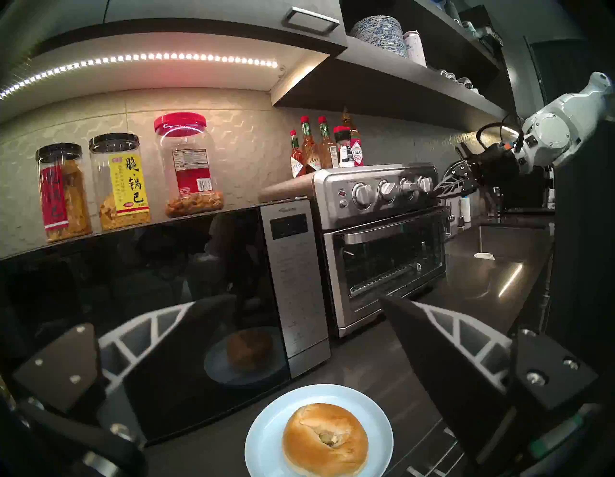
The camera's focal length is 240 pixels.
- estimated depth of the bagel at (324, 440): 0.24 m.
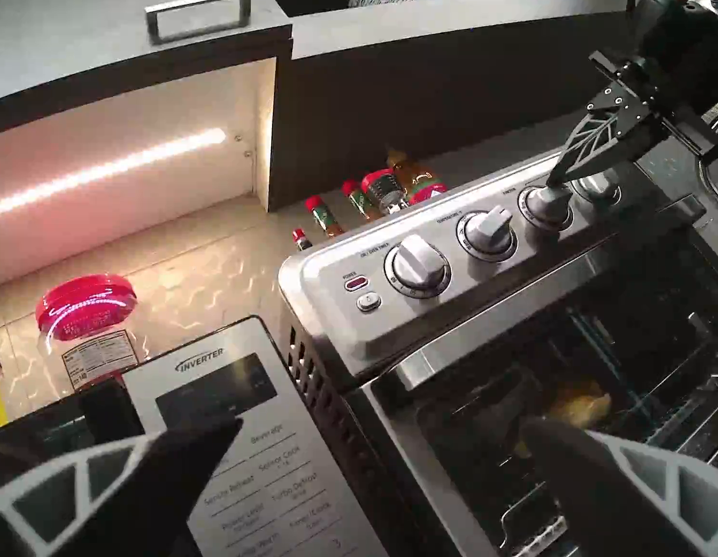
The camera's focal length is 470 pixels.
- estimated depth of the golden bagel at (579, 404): 0.37 m.
